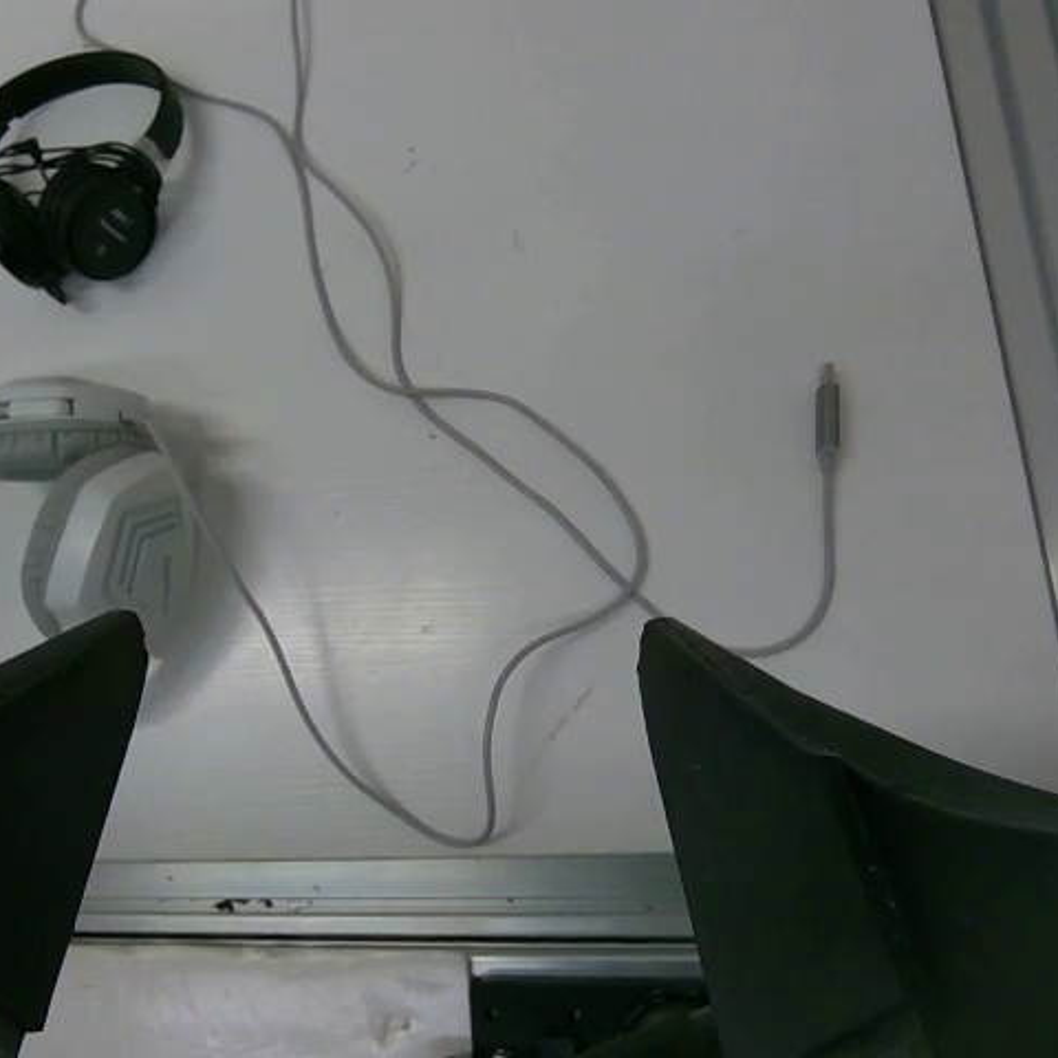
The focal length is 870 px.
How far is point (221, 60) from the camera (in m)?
0.569
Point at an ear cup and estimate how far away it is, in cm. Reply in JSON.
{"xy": [95, 203], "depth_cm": 51.0}
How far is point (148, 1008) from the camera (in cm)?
46.9
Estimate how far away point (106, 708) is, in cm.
13.2
